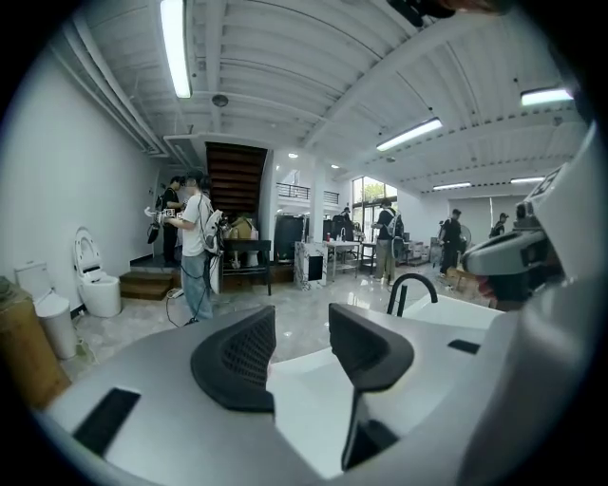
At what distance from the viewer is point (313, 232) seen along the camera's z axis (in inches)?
116.81

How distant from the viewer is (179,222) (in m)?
1.055

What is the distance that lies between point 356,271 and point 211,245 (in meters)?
2.993

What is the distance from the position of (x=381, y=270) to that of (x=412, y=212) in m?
4.513

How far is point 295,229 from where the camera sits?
3.006 m

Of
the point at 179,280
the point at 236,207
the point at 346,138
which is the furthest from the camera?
the point at 236,207

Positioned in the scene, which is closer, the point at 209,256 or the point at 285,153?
the point at 209,256

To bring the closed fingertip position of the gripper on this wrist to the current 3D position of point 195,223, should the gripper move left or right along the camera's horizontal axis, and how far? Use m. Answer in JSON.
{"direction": "left", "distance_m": 1.014}

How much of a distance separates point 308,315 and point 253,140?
118.34 inches

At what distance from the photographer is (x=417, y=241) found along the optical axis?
5.367 meters

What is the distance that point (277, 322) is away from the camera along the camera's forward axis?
57.69 inches

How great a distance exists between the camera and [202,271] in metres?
1.237

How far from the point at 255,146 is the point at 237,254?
211.0cm

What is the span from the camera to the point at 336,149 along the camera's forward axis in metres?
2.942

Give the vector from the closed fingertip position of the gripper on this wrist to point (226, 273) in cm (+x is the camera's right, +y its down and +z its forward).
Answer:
(-114.9, 44.6, 182.2)

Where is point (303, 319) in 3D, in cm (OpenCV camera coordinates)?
(-0.7, 93.3, 155.3)

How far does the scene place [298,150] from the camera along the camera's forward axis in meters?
2.649

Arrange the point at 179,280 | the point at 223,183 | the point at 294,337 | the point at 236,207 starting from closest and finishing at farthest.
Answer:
the point at 294,337 → the point at 179,280 → the point at 223,183 → the point at 236,207

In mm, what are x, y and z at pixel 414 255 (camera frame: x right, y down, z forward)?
(4537, 648, 5015)

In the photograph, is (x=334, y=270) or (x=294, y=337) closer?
(x=294, y=337)

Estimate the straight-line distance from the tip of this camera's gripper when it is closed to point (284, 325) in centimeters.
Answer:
160.2

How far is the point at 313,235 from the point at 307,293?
3.923 feet

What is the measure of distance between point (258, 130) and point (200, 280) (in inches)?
104.68

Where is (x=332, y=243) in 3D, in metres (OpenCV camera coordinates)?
(0.620, 0.073, 3.037)

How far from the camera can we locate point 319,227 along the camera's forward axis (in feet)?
9.823

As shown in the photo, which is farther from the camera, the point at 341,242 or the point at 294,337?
the point at 341,242

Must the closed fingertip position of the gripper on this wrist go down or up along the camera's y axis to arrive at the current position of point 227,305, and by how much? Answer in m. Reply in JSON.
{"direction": "down", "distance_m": 0.819}
